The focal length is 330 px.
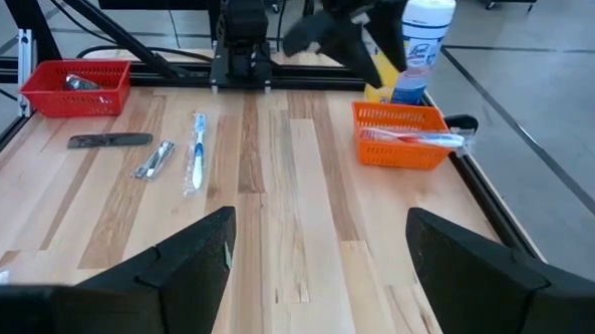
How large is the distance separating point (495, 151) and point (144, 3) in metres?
2.030

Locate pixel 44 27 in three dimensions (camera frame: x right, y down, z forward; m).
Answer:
(-0.448, -0.247, 0.560)

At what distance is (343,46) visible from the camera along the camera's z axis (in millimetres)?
333

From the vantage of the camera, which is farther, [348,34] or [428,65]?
[428,65]

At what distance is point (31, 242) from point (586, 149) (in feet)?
9.182

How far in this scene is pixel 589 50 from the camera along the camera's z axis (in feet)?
10.899

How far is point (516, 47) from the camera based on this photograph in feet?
10.743

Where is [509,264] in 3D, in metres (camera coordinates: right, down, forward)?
(0.044, 0.020, 0.067)

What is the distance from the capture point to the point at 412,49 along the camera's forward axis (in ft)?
1.767

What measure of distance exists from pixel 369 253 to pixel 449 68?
111.79 inches

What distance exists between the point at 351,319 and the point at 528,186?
6.307ft

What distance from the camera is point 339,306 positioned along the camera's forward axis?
0.364 m

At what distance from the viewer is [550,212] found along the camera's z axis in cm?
170.1

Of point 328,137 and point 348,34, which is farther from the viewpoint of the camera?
point 328,137

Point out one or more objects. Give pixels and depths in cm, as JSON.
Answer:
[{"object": "wrapped toothbrush", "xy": [410, 134], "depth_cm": 51.7}]

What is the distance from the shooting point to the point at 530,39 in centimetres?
343.6

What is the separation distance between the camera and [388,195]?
49.3cm

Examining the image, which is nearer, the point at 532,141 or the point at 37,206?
the point at 37,206
